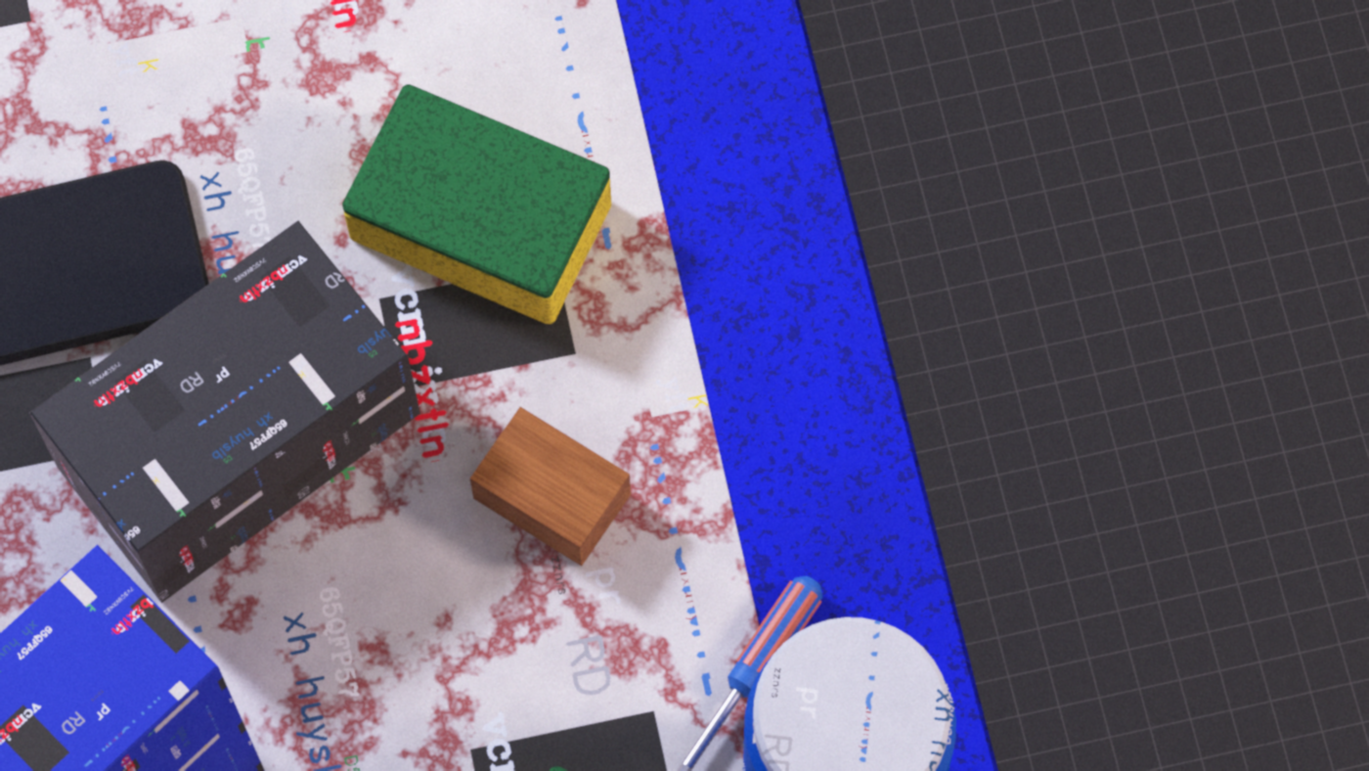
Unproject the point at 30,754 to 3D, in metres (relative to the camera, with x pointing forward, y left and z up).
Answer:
(1.392, 0.229, -0.129)

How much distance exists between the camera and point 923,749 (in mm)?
1409

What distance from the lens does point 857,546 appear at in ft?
5.212

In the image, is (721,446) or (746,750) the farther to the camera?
(721,446)

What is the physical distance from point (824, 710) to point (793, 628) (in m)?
0.152

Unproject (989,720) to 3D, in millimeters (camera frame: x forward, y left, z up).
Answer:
(2471, -190, -208)

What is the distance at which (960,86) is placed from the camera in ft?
8.567

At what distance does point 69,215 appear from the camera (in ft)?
5.339

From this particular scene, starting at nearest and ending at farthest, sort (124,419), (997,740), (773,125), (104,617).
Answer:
1. (104,617)
2. (124,419)
3. (773,125)
4. (997,740)

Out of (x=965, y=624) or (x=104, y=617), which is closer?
(x=104, y=617)

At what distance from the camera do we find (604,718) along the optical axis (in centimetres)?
156.5

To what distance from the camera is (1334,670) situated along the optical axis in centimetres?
248.1

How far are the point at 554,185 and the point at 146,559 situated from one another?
0.740ft

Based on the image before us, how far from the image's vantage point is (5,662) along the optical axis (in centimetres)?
140.3

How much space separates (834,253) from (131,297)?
0.287m

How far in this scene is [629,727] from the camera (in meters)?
1.564

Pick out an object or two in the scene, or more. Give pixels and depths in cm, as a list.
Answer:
- box [229, 410]: 153.2 cm
- block [551, 485]: 156.9 cm

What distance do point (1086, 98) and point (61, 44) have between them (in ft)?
3.555
